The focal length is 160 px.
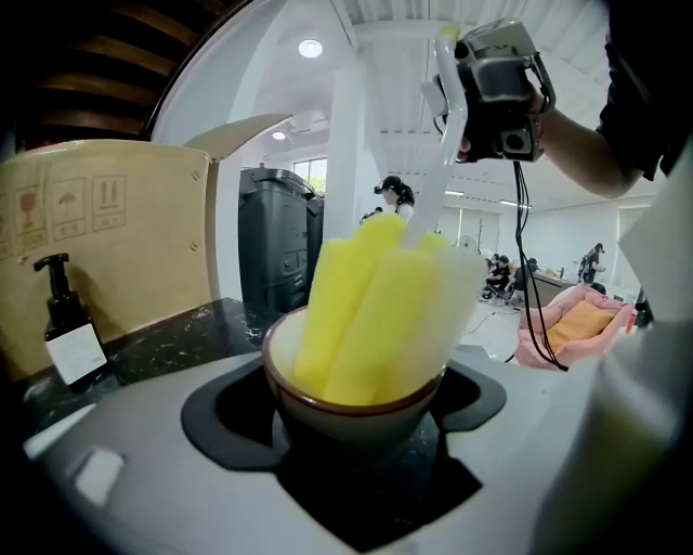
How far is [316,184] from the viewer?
3.833m

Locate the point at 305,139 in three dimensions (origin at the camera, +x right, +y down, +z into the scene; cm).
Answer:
(-101.4, -323.8, 323.8)

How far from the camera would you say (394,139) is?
2293mm

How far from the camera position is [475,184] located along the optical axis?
3447 mm

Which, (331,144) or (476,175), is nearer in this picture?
(331,144)

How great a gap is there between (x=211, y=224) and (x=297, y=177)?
0.504 meters

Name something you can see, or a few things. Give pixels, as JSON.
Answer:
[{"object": "cup", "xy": [350, 417]}, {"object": "brush", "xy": [373, 308]}]

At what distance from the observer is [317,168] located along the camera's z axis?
3.769 meters

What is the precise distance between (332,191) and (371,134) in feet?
6.211

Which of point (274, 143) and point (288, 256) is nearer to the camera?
point (288, 256)

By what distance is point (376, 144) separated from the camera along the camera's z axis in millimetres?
2424

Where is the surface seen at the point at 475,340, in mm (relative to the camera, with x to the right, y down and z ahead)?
(1471, 781, 1518)

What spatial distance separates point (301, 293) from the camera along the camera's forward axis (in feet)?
3.461

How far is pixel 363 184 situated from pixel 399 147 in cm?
240.8

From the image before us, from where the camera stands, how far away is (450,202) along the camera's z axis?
403.5 centimetres

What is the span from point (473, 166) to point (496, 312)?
318.0cm

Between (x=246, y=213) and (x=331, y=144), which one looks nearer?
(x=246, y=213)

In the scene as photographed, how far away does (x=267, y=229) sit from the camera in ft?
2.417
